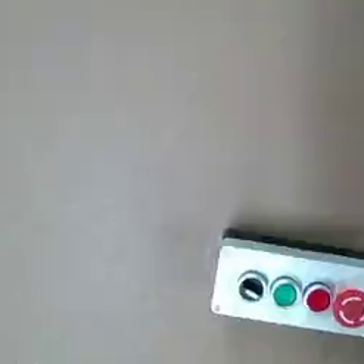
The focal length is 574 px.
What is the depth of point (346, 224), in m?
0.623
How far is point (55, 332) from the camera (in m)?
0.641
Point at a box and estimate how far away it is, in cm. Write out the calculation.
Position in the image: (302, 286)
Edges: (294, 325), (308, 244)
Span in the image = sqrt((308 - 294)^2 + (325 - 244)^2) = 82 px
Actual span ≈ 8.3 cm
Depth = focal length * actual span / span in the image = 574 * 8.3 / 82 = 58.1 cm
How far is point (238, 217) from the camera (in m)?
0.619
